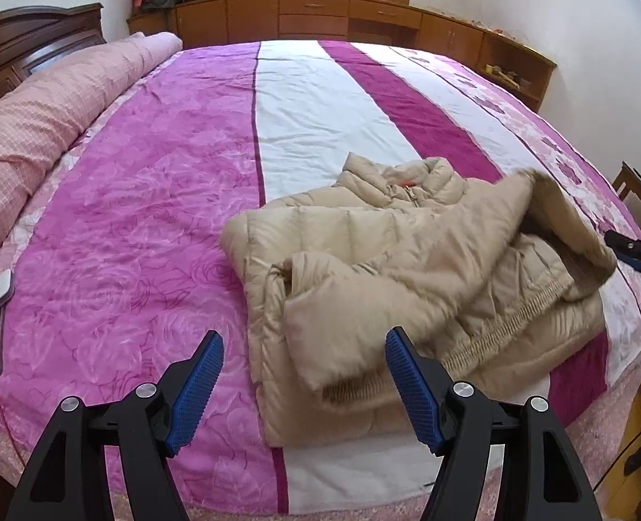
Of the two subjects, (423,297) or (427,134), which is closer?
(423,297)

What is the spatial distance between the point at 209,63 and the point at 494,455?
129.2cm

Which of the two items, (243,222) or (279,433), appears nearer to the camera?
(279,433)

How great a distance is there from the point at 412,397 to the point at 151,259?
0.32m

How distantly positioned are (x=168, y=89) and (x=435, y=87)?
2.735ft

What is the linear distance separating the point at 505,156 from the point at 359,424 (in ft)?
2.02

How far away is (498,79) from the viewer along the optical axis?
156.9 centimetres

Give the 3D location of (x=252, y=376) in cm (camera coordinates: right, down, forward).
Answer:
(-5.2, 9.0, 20.5)

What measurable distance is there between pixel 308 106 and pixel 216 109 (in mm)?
204

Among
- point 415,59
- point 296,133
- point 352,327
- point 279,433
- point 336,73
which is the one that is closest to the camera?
point 352,327

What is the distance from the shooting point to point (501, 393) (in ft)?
0.55

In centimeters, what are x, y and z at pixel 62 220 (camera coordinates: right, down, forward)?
(-41.5, -6.6, 31.8)

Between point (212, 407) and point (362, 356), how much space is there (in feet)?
0.47

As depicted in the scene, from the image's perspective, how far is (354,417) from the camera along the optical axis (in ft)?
0.59

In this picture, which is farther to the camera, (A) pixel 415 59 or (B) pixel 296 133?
(A) pixel 415 59

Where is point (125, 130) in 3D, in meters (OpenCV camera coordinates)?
(-0.441, -0.302, 0.495)

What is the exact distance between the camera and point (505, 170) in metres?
0.48

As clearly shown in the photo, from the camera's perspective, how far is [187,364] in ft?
0.28

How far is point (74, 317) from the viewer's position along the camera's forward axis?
0.746ft

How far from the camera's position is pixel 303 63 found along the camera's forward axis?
2.657ft

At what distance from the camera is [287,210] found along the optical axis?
0.899 feet

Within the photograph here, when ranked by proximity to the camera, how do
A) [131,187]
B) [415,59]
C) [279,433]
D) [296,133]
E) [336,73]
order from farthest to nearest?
[415,59]
[336,73]
[296,133]
[131,187]
[279,433]

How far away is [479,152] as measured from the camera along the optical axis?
20.05 inches
